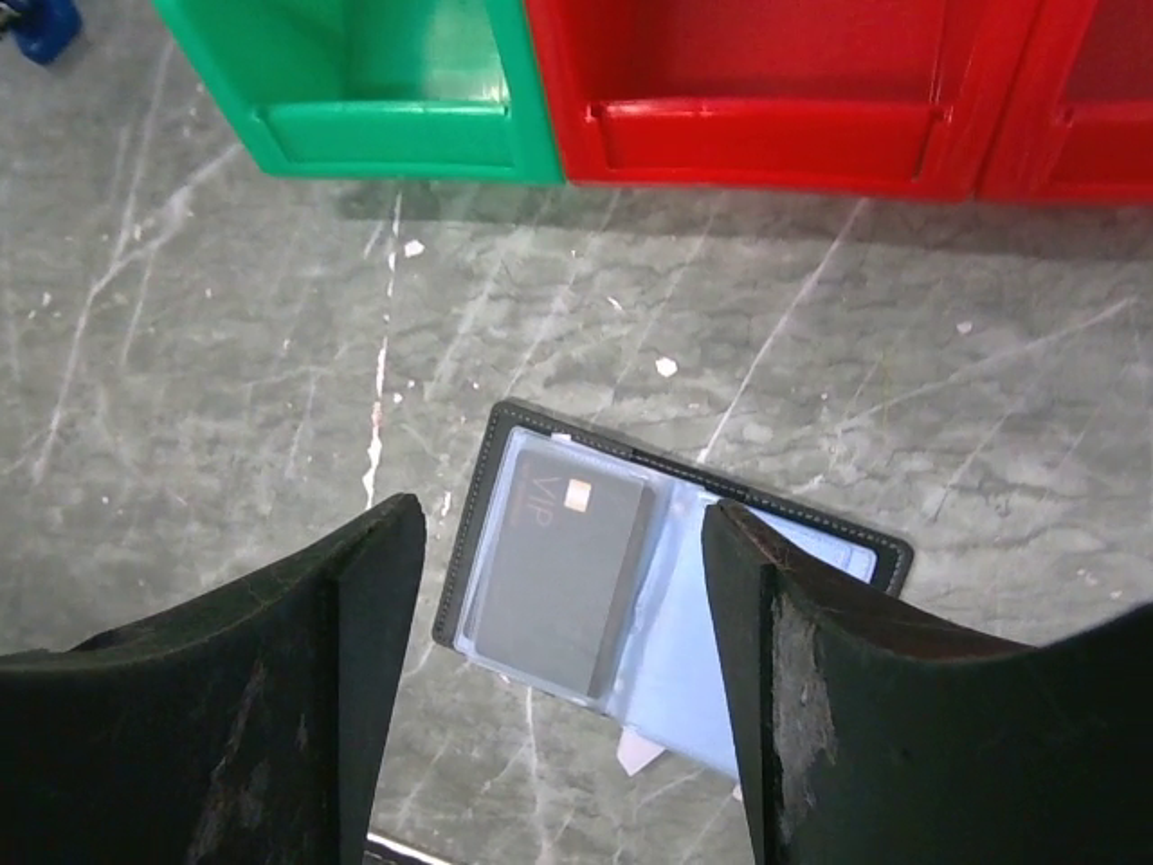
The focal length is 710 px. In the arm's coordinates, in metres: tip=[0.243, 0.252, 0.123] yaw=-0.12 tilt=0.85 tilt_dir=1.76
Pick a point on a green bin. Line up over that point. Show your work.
Green bin: at (334, 89)
Going straight down, the gripper lands at: (685, 448)
Gap right in the picture ≈ -0.137 m
Gap up in the picture ≈ 0.138 m
Picture right, in the arm's axes = (cos(yaw), sin(yaw)) = (cos(-0.12), sin(-0.12)) = (0.993, -0.120)
Picture up, in the arm's axes = (-sin(yaw), cos(yaw)) = (0.120, 0.993)
Move = gap right · picture right + gap up · picture up = -0.137 · (0.993, -0.120) + 0.138 · (0.120, 0.993) = (-0.119, 0.153) m
Target = tip + move = (0.243, 0.252) + (-0.119, 0.153) = (0.124, 0.405) m
Distance to move = √((-0.119)² + 0.153²) = 0.194 m
Lined up before moving (within 0.02 m)? 0.194 ≥ 0.02, so no
